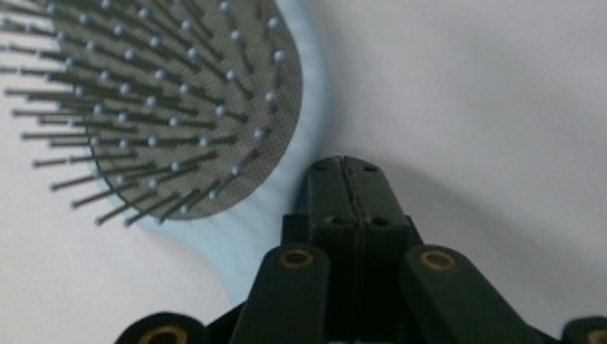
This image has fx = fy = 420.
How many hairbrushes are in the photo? One
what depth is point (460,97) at 0.108 m
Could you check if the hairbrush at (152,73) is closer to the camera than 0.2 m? yes
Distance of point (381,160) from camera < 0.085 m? no
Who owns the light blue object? The photo can't tell us that.
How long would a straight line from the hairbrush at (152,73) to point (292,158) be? 0.039 m
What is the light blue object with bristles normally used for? Brushing hair
